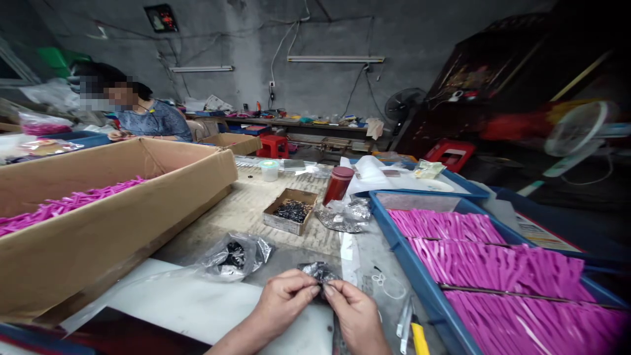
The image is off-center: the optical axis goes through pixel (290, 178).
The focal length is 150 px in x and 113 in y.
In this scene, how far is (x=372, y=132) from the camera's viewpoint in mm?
2063

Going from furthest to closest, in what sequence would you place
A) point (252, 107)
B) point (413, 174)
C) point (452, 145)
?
point (252, 107), point (452, 145), point (413, 174)

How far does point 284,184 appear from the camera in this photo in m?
0.660

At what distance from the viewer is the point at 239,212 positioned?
50.6 cm

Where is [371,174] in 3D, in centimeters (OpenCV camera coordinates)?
(33.9, -2.4, 64.3)

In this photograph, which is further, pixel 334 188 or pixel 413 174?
pixel 413 174

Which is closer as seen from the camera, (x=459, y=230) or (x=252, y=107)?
(x=459, y=230)

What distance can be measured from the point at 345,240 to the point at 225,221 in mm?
354

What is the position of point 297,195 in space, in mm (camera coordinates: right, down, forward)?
(25, 74, 538)

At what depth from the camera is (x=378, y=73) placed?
6.532 ft

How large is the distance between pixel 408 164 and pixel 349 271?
69.6 cm

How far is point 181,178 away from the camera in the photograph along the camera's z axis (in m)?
0.321

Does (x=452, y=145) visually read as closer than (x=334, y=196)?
No

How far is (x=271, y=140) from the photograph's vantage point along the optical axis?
203.4cm

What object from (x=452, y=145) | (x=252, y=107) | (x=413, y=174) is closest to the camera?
(x=413, y=174)

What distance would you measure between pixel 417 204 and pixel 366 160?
318 millimetres

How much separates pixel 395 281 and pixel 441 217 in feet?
0.813

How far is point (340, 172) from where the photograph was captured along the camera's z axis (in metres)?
0.423

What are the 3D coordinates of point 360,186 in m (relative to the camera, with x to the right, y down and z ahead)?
(0.245, 0.032, 0.540)

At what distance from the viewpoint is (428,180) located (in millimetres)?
694

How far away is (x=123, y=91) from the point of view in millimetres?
902

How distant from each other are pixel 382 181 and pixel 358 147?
229.3 cm

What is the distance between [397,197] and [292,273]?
44.9 centimetres
